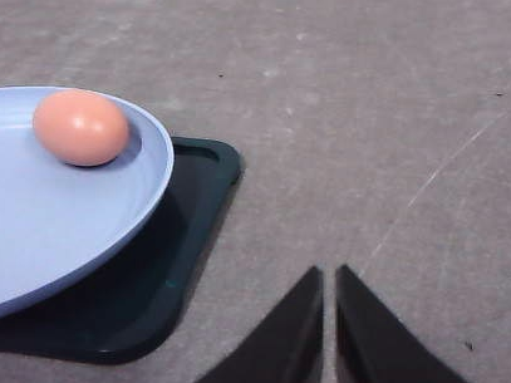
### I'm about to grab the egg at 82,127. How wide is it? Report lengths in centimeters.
About 5.4cm

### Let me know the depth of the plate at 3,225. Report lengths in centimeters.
About 29.7cm

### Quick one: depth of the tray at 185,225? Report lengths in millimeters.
About 306mm

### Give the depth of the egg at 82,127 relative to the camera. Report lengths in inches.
About 12.5in

